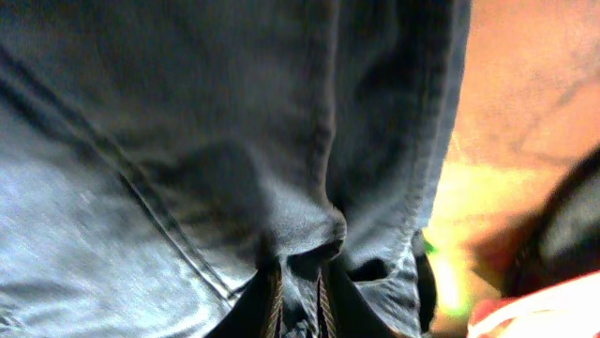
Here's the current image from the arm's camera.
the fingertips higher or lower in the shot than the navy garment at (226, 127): lower
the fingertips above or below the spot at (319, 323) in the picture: above
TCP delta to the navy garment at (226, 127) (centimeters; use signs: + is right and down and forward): -1.7, -4.9, -0.1
